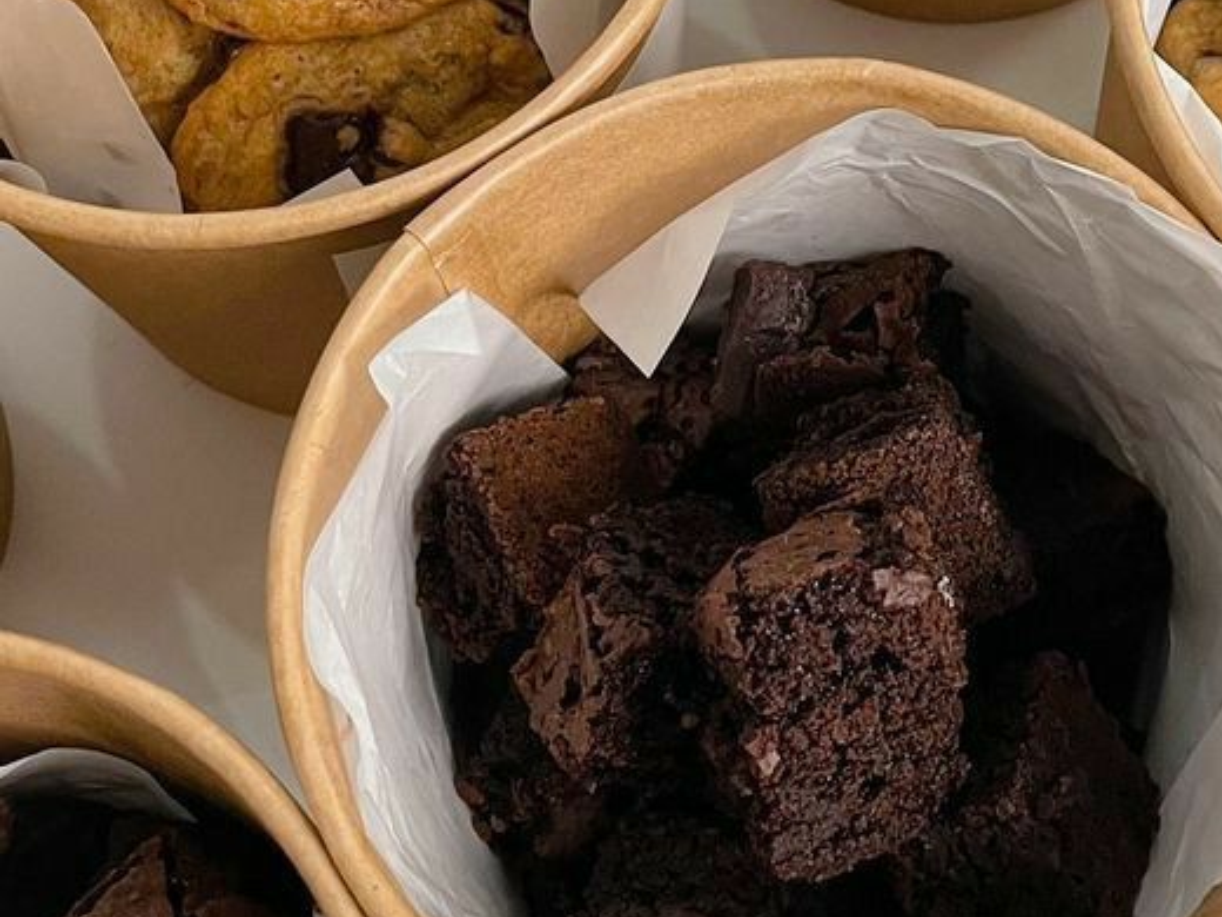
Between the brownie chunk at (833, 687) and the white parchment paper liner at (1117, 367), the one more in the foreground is the brownie chunk.
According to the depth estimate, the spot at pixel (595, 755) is 312mm from the camera.
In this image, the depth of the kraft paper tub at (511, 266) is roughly 332mm.
